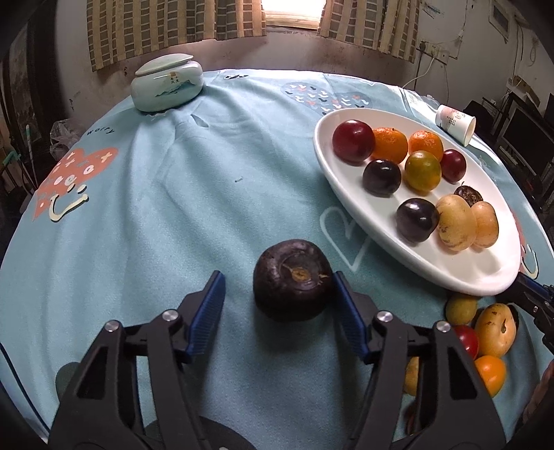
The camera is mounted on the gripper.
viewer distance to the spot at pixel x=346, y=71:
31.2 inches
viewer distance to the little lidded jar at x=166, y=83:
9.8 inches
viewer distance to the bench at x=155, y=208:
5.9 inches
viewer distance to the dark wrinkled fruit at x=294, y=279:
4.0 inches
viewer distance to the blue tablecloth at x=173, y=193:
6.4 inches
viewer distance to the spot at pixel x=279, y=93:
12.1 inches
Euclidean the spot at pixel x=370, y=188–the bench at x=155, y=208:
6.8 inches
